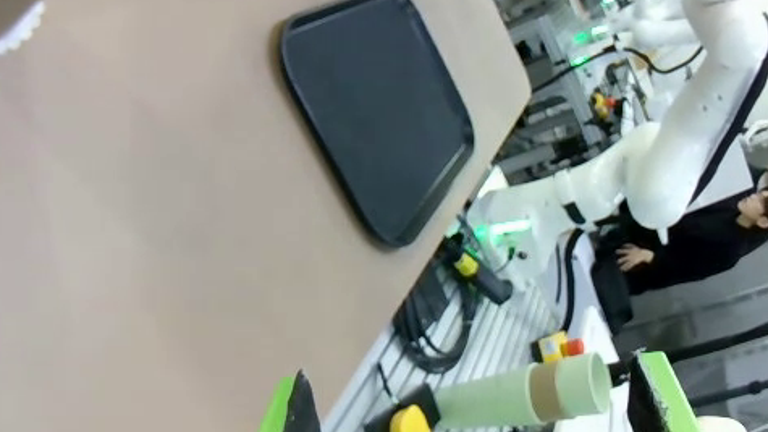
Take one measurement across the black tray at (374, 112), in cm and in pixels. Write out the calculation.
Physical size ≈ 26.6 cm
Opposite edges: (331, 6), (434, 213)
Size in the image = √((434 − 331)² + (213 − 6)²) = 231 px
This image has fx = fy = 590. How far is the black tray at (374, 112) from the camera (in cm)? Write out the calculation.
Distance from the camera = focal length × physical size ÷ size in the image = 590 × 26.6 ÷ 231 = 67.9 cm
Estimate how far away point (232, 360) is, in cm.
39.0
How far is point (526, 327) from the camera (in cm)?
118.4
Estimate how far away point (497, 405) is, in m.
0.767
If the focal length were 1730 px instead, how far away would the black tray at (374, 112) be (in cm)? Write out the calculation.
Distance from the camera = focal length × physical size ÷ size in the image = 1730 × 26.6 ÷ 231 = 199.2 cm
